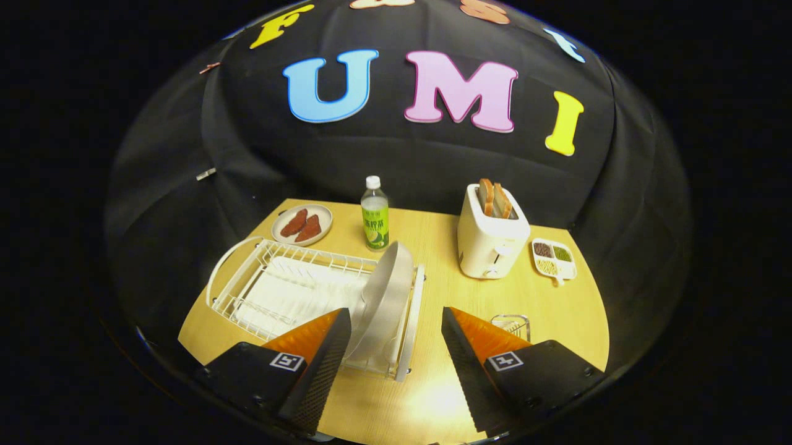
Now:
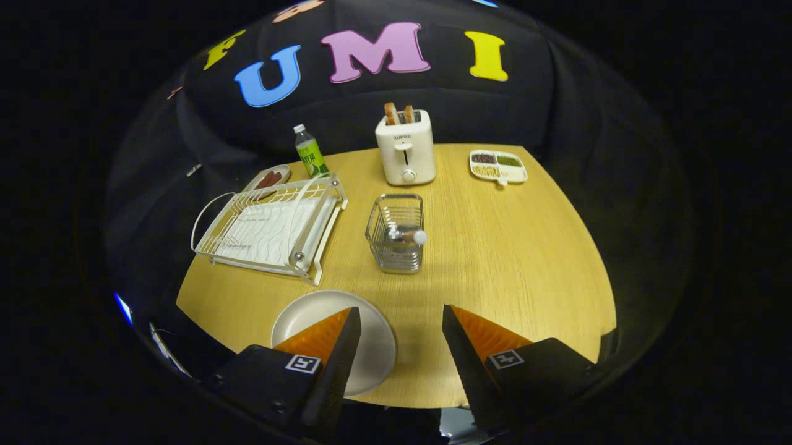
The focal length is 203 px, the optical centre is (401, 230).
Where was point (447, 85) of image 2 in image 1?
[520, 153]
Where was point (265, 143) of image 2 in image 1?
[299, 167]
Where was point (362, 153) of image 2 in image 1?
[420, 217]
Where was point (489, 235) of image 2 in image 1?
[549, 336]
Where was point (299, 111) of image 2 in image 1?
[353, 142]
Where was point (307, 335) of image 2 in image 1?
on the gripper
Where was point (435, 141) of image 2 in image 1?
hidden
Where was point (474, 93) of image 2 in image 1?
[540, 166]
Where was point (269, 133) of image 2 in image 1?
[308, 158]
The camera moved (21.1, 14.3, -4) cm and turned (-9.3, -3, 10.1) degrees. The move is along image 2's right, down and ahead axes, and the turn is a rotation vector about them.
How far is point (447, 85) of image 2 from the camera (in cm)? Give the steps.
Same point in image 1: (520, 153)
Lens distortion: too large to triangulate
Depth by eye ≈ 51.9 cm
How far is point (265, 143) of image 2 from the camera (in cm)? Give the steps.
Same point in image 1: (299, 167)
Lens distortion: too large to triangulate
Depth by eye ≈ 67.5 cm
